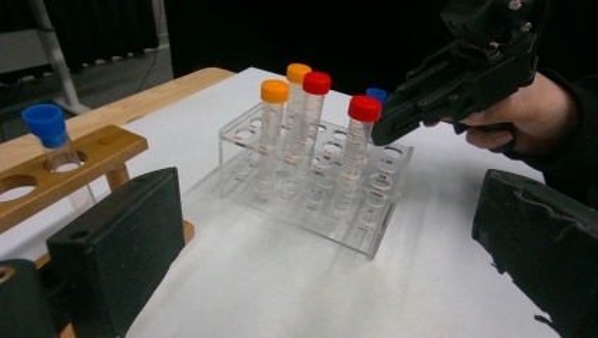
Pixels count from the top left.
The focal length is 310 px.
What would a ruler say the blue cap at (43, 116) is, lengthwise?
A: 0.5 centimetres B: 1.1 centimetres C: 2.2 centimetres
=> C
I'd like to know the width of the red cap at (364, 104).
A: 0.9 centimetres B: 1.9 centimetres C: 0.4 centimetres
=> B
